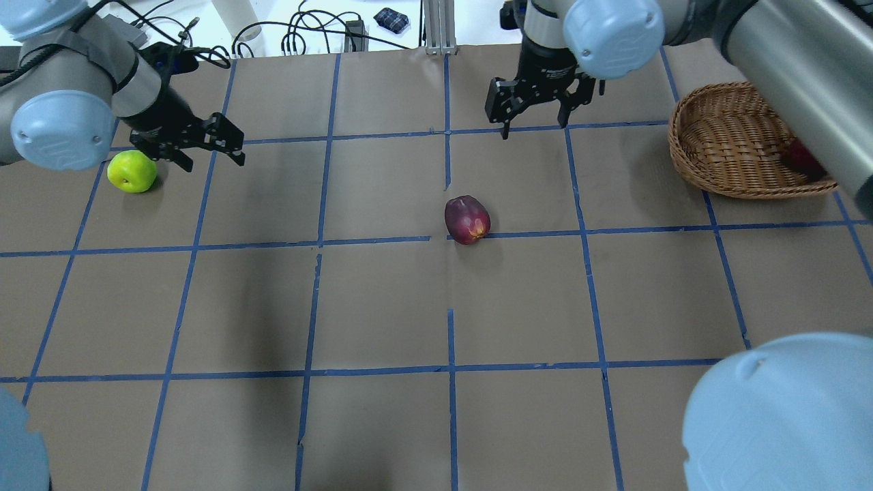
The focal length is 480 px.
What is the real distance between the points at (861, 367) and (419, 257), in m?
0.714
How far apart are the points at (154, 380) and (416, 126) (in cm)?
67.1
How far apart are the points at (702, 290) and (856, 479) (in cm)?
72.5
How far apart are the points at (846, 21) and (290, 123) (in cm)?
91.4
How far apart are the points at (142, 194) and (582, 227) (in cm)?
86.4
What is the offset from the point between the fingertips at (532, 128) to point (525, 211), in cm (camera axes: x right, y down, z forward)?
2.1, 11.5, 17.3
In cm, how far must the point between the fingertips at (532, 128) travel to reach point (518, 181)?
21.1
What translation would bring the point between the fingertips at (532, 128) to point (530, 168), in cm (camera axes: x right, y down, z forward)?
3.9, 2.7, 21.3
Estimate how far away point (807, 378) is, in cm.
19.1
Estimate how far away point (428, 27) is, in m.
0.998
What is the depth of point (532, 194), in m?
0.911
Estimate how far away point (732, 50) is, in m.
0.408
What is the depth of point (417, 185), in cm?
93.6
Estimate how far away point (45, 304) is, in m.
0.870
